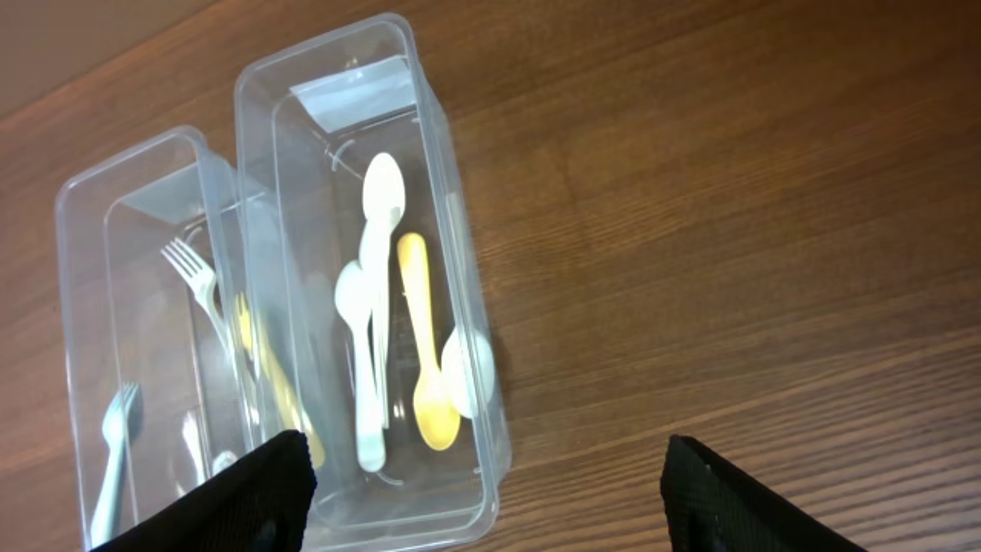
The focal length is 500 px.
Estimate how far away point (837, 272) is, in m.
0.32
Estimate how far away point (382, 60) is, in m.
0.35
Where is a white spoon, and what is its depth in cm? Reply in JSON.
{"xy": [353, 299], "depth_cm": 38.8}
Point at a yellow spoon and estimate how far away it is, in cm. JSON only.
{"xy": [437, 416], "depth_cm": 34.8}
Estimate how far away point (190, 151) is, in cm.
35.8
